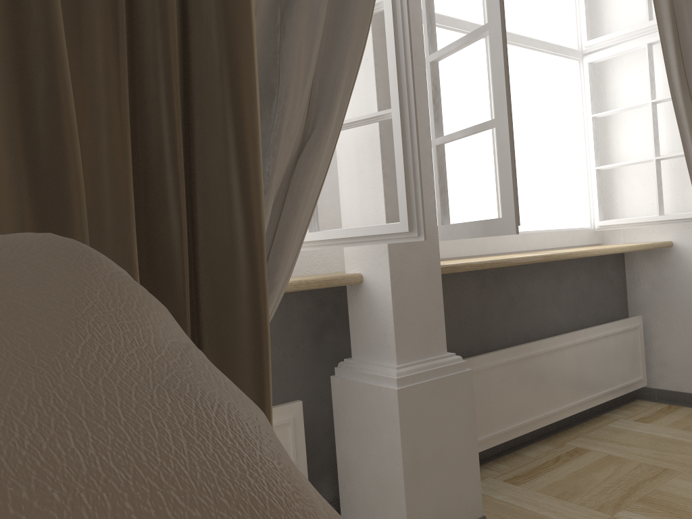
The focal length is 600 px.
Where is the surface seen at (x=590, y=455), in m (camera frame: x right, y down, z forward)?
(0.96, 0.77, 2.35)

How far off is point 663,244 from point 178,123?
8.77ft

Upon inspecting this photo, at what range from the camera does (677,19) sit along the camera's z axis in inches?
78.8

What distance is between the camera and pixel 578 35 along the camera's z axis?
3.13 m

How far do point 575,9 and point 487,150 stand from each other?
42.3 inches

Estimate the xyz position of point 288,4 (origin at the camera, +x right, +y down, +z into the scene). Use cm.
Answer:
(-10, -45, 105)

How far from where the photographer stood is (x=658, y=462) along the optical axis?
2.22m

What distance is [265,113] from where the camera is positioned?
1037 millimetres

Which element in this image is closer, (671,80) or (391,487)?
(391,487)

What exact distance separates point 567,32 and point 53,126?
308 centimetres

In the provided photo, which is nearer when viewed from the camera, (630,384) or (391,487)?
(391,487)

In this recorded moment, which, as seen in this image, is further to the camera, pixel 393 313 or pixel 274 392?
pixel 274 392

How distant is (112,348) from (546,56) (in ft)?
10.4

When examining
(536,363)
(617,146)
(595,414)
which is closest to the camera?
(536,363)

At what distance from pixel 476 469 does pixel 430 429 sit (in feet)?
0.76

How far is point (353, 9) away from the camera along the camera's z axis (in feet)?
3.71

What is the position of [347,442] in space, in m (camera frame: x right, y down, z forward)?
(0.00, 0.54, 1.77)

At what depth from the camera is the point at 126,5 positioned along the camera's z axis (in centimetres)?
85

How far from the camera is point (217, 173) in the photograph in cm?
86

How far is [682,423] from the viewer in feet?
8.68

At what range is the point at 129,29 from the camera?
854 mm

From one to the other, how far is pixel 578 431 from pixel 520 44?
1.79 m

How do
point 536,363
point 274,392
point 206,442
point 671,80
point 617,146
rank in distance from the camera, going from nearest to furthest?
point 206,442, point 274,392, point 671,80, point 536,363, point 617,146
